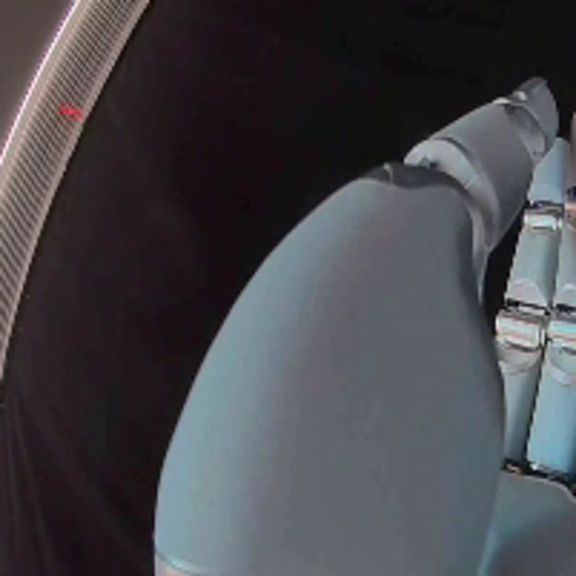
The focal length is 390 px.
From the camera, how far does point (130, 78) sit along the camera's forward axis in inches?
54.52

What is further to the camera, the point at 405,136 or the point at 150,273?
the point at 150,273

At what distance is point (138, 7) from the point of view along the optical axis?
58.35 inches

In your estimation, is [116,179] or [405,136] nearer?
[405,136]

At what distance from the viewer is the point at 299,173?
0.887 metres

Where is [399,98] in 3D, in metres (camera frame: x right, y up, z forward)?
(0.229, 0.332, 0.785)

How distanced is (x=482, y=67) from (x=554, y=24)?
19.2 cm

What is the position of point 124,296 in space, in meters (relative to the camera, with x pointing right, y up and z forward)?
(-0.484, -0.026, 1.149)

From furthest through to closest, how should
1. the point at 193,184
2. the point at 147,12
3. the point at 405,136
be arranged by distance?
the point at 147,12 → the point at 193,184 → the point at 405,136

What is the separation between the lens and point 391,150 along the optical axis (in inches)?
29.82

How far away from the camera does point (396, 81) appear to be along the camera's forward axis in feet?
2.614

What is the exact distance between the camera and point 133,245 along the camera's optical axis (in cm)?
116.5

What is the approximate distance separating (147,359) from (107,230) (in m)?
0.401

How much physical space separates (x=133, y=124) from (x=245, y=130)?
530 millimetres

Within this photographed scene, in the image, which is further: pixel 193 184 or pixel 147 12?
pixel 147 12

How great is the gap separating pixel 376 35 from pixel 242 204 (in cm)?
46.1

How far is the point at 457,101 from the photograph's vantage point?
2.331ft

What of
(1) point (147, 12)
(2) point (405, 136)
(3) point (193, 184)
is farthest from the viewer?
(1) point (147, 12)

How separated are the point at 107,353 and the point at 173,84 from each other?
68.0 cm

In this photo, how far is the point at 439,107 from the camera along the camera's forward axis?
0.731 m

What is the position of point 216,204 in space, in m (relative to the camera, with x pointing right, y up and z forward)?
(-0.186, 0.163, 1.008)

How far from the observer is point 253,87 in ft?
3.361

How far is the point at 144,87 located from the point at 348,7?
77.0 centimetres
